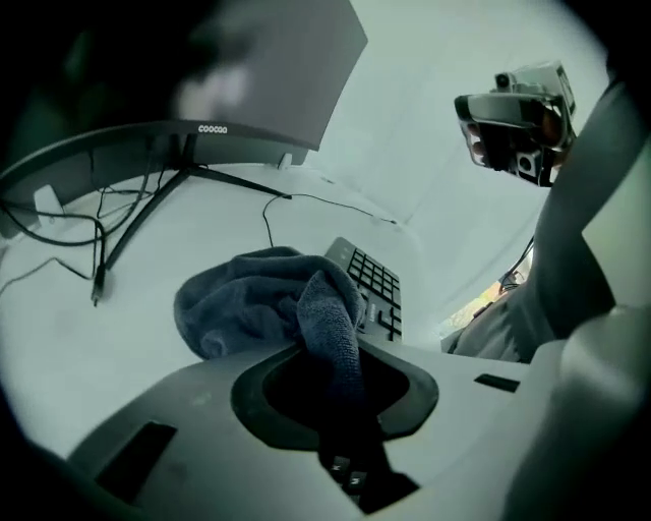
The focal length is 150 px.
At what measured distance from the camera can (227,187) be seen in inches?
9.77

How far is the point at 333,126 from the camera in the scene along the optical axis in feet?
2.050

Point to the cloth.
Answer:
(253, 305)

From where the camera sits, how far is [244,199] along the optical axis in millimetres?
248

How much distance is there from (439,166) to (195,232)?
86.6 centimetres

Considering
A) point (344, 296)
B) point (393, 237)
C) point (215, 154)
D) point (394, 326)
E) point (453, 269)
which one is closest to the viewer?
point (344, 296)

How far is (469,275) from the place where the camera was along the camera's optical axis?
2.182ft

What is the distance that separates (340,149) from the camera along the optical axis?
666 millimetres

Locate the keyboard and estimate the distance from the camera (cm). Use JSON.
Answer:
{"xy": [376, 285], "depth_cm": 20.9}

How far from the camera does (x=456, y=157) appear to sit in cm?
48.9

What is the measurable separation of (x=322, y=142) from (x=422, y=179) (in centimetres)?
52.2

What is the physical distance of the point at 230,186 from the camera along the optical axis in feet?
0.840

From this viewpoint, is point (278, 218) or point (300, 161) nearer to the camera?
point (278, 218)

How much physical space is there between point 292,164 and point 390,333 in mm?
589

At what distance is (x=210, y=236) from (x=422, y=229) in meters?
0.822

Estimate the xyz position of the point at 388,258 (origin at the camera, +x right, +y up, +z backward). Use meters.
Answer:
(0.138, 0.001, -0.337)

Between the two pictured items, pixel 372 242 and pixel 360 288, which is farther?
pixel 372 242

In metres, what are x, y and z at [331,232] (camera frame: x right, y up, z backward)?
(0.007, 0.054, -0.303)

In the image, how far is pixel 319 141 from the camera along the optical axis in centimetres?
36.9
